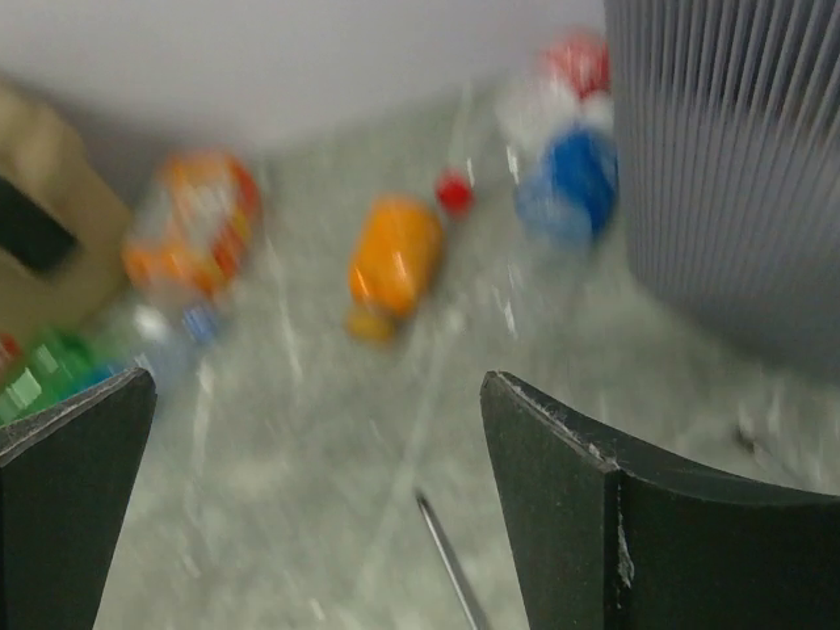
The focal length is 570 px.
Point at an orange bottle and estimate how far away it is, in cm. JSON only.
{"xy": [397, 256], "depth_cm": 46.4}
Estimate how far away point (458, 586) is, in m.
0.370
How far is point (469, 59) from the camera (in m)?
0.564
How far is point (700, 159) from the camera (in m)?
0.257
